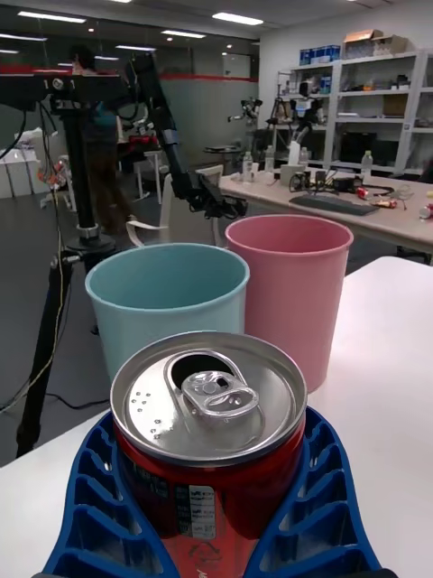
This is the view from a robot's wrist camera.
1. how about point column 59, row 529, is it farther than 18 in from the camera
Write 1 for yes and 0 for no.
0
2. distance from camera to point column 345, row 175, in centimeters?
approx. 253.7 cm
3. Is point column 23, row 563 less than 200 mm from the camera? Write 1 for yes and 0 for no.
0
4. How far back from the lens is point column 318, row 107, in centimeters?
approx. 526.5 cm
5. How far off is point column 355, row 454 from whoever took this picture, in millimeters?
approx. 416 mm
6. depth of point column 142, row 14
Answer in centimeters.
approx. 608.9 cm
